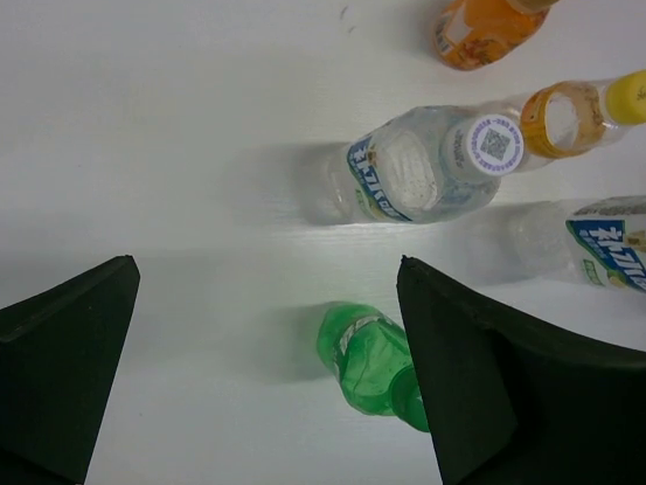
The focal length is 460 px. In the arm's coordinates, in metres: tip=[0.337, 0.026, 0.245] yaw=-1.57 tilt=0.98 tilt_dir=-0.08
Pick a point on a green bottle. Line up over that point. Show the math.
Green bottle: pixel (361, 346)
Spot straight below the gripper: (241, 260)
Offset right in the picture ≈ 0.073 m
Offset up in the picture ≈ -0.054 m
Picture right, in the arm's axes = (cos(yaw), sin(yaw)) = (cos(-1.57), sin(-1.57)) = (0.001, -1.000)
Picture up, in the arm's axes = (-sin(yaw), cos(yaw)) = (1.000, 0.001)
Move = offset right × picture right + offset up × picture up = 0.073 × (0.001, -1.000) + (-0.054) × (1.000, 0.001) = (-0.054, -0.073) m
Goal = tip + move = (0.337, 0.026) + (-0.054, -0.073) = (0.283, -0.047) m
Distance to move = √((-0.054)² + (-0.073)²) = 0.091 m
Lined up already (within 0.02 m)? 0.091 ≥ 0.02, so no
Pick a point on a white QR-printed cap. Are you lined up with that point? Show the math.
White QR-printed cap: pixel (483, 145)
Spot straight below the gripper: (241, 260)
Offset right in the picture ≈ 0.103 m
Offset up in the picture ≈ 0.052 m
Picture right, in the arm's axes = (cos(yaw), sin(yaw)) = (cos(-1.57), sin(-1.57)) = (0.001, -1.000)
Picture up, in the arm's axes = (-sin(yaw), cos(yaw)) = (1.000, 0.001)
Move = offset right × picture right + offset up × picture up = 0.103 × (0.001, -1.000) + 0.052 × (1.000, 0.001) = (0.052, -0.103) m
Goal = tip + move = (0.337, 0.026) + (0.052, -0.103) = (0.389, -0.077) m
Distance to move = √(0.052² + (-0.103)²) = 0.115 m
Lined up (within 0.02 m)? 0.115 ≥ 0.02, so no
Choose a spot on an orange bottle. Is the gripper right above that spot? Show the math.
Orange bottle: pixel (501, 11)
Spot straight below the gripper: (241, 260)
Offset right in the picture ≈ 0.187 m
Offset up in the picture ≈ 0.180 m
Picture right, in the arm's axes = (cos(yaw), sin(yaw)) = (cos(-1.57), sin(-1.57)) = (0.001, -1.000)
Picture up, in the arm's axes = (-sin(yaw), cos(yaw)) = (1.000, 0.001)
Move = offset right × picture right + offset up × picture up = 0.187 × (0.001, -1.000) + 0.180 × (1.000, 0.001) = (0.180, -0.187) m
Goal = tip + move = (0.337, 0.026) + (0.180, -0.187) = (0.517, -0.161) m
Distance to move = √(0.180² + (-0.187)²) = 0.260 m
Lined up (within 0.02 m)? 0.260 ≥ 0.02, so no
